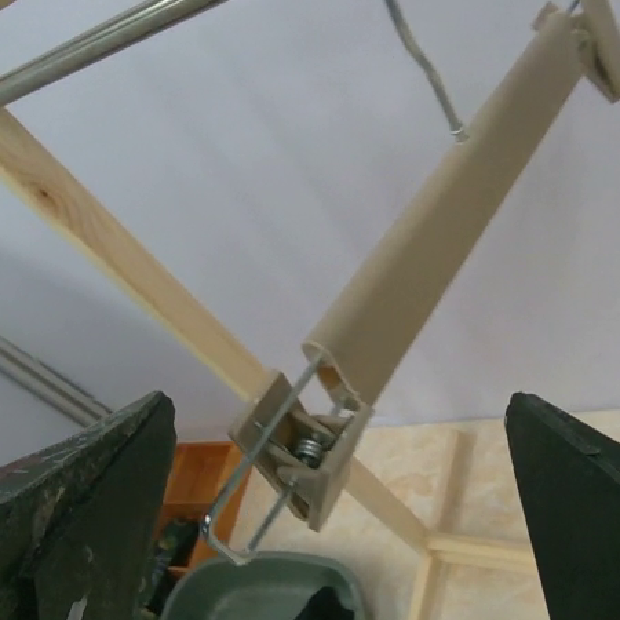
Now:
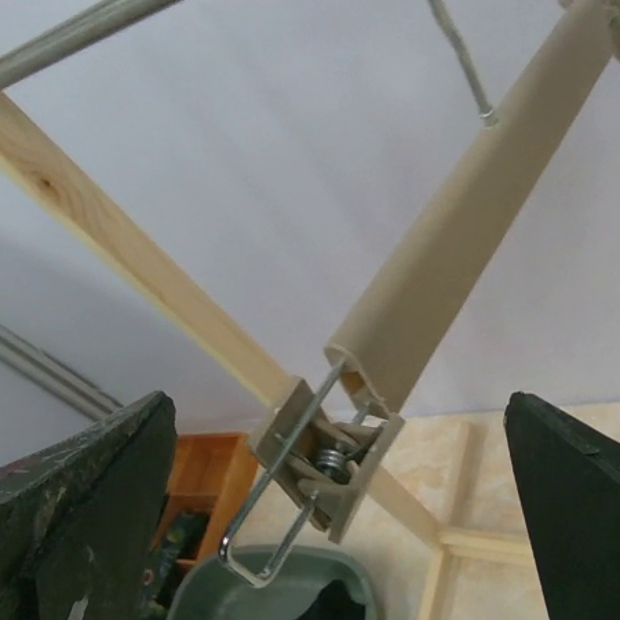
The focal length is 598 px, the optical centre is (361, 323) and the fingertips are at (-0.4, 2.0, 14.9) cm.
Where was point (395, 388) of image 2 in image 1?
[369, 383]
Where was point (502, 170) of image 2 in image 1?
[472, 182]
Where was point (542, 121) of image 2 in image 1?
[511, 138]
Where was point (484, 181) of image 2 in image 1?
[454, 192]
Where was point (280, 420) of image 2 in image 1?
[260, 410]
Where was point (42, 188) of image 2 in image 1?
[40, 198]
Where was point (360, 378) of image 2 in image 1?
[335, 373]
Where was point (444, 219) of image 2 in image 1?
[416, 227]
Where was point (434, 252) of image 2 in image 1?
[407, 257]
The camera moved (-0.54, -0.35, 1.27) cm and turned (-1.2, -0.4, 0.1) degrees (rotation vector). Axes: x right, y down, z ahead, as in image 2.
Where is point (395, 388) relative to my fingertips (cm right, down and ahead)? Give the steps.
Same point in image 1: (369, 383)
Lens distortion: small
With the camera's turn undone = (369, 383) rotated by (1.2, 0.4, -0.1) degrees = (373, 370)
Shift in x = 373 - 395 = -22 px
Pixels from centre = 373 - 361 = 12 px
Depth = (focal length · move right - pixels from centre · move ahead) / shift = (598 · (-0.54) - 12 · 1.27) / (-22) = (-322.92 - 15.24) / (-22) = -338.16 / (-22) = 15.4 cm
Right of the camera = (x - centre x) · depth / focal length = (395 - 361) · 15.4 / 598 = 0.9 cm
Down from the camera = (y - centre y) · depth / focal length = (388 - 323) · 15.4 / 598 = 1.7 cm
From the fingertips = (right, down, depth) - fingertips = (0.9, 1.7, 15.4) - (-0.4, 2.0, 14.9) = (1.3, -0.3, 0.5) cm
Between the fingers? maybe
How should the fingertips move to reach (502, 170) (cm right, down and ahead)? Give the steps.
Same point in image 1: (472, 182)
Lens distortion: small
With the camera's turn undone = (472, 182) rotated by (1.2, 0.4, -0.1) degrees = (477, 168)
Shift in x = 477 - 502 = -25 px
Pixels from centre = 477 - 361 = 116 px
Depth = (focal length · move right - pixels from centre · move ahead) / shift = (598 · (-0.54) - 116 · 1.27) / (-25) = (-322.92 - 147.32) / (-25) = -470.24 / (-25) = 18.8 cm
Right of the camera = (x - centre x) · depth / focal length = (502 - 361) · 18.8 / 598 = 4.4 cm
Down from the camera = (y - centre y) · depth / focal length = (170 - 323) · 18.8 / 598 = -4.8 cm
From the fingertips = (right, down, depth) - fingertips = (4.4, -4.8, 18.8) - (-0.4, 2.0, 14.9) = (4.8, -6.8, 3.9) cm
Between the fingers? no
